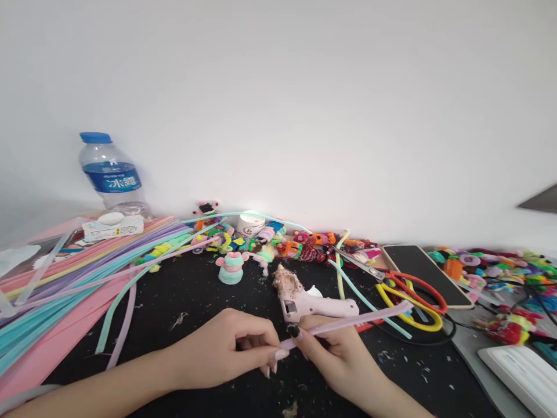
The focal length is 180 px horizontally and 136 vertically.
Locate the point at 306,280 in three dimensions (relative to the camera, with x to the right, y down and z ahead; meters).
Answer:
(0.049, 0.171, 0.332)

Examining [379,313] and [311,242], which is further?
[311,242]

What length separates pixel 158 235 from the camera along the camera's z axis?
1.050 feet

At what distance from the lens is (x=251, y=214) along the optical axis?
14.25 inches

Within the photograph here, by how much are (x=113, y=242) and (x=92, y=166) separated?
0.517 ft

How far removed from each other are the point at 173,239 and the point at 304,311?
263 millimetres

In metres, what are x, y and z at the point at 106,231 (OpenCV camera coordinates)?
(-0.299, 0.052, 0.301)

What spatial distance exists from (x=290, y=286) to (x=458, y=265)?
376 millimetres

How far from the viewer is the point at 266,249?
342 mm

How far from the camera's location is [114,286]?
0.820 ft

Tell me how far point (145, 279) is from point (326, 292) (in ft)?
0.97

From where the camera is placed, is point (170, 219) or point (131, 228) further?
point (170, 219)

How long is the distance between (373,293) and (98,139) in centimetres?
54.1

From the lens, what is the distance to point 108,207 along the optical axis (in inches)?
12.61

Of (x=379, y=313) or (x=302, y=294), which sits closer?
(x=379, y=313)

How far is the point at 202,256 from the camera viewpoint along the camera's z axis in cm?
32.9

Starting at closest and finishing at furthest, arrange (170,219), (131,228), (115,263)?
1. (115,263)
2. (131,228)
3. (170,219)

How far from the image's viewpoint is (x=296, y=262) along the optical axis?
0.36 m

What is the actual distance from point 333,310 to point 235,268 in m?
0.16

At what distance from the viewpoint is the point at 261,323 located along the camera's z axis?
19.8 cm

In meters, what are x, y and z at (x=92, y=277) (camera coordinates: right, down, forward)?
(-0.263, 0.128, 0.244)

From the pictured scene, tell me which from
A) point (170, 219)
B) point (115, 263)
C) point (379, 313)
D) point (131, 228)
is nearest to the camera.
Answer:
point (379, 313)

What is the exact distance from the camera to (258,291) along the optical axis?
0.29m
